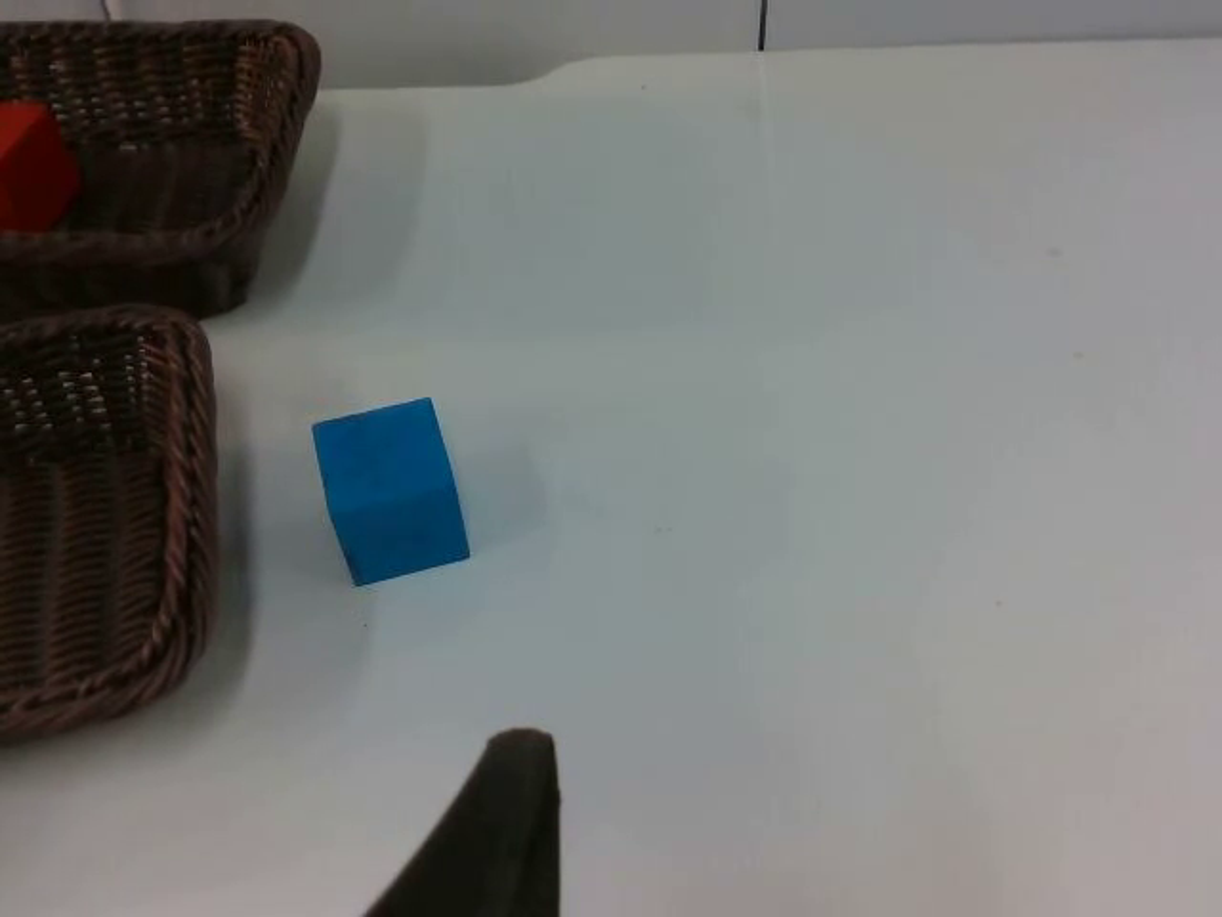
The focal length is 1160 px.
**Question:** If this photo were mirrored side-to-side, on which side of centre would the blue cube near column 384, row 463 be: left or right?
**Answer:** right

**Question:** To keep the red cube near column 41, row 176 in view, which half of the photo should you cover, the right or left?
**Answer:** right

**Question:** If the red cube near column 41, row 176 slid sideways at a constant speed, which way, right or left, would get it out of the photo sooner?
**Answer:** left

